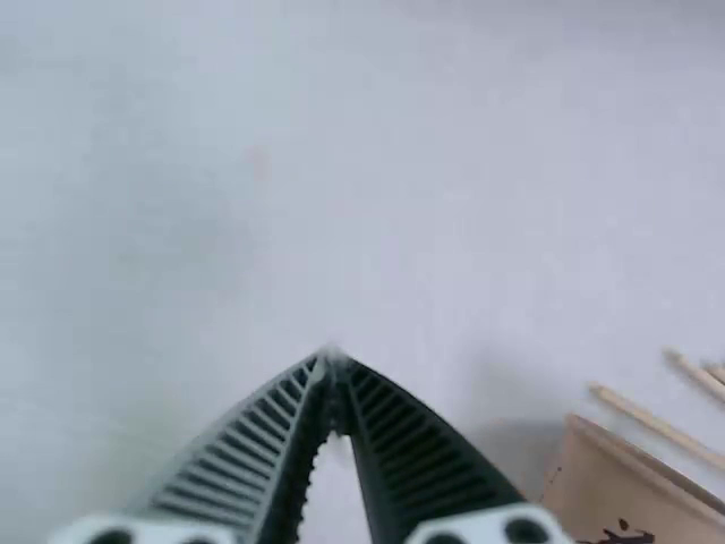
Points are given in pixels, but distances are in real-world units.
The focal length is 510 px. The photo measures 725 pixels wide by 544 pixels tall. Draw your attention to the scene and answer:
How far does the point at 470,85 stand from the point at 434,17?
1.64 inches

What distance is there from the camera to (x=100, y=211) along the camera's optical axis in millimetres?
269

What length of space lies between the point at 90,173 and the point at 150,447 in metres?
0.14

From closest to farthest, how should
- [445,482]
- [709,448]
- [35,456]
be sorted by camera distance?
[445,482], [709,448], [35,456]

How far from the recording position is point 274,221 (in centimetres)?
25.6

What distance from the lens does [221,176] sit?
0.26 metres

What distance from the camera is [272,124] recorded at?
26.5 centimetres

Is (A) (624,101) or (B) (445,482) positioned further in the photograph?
(A) (624,101)

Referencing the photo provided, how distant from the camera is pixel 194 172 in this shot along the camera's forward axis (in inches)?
10.46

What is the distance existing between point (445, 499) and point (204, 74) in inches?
10.11

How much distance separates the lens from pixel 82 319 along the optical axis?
0.26m

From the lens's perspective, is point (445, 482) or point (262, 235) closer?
point (445, 482)

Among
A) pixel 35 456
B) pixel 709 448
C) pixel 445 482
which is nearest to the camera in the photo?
pixel 445 482

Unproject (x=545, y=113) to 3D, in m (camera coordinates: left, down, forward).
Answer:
(-0.088, -0.077, 0.248)

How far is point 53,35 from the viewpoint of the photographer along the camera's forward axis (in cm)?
29.0

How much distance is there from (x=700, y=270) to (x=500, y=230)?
0.291ft

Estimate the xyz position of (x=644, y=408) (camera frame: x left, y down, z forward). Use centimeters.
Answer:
(-12.2, 5.9, 22.3)

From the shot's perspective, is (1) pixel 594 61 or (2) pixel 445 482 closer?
(2) pixel 445 482

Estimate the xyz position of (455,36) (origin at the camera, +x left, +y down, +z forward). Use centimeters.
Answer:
(-4.7, -11.9, 25.9)

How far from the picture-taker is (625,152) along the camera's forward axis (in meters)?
0.24

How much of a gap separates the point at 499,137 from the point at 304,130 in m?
0.10

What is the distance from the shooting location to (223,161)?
0.27m

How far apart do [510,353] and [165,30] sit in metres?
0.25
